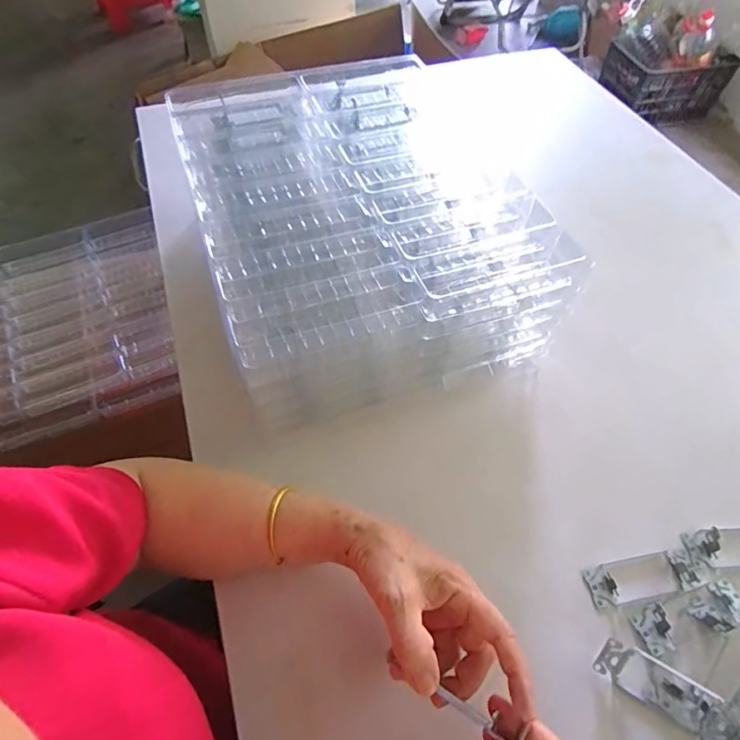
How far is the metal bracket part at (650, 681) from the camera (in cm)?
38.9
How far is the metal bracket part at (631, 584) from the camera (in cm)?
44.2
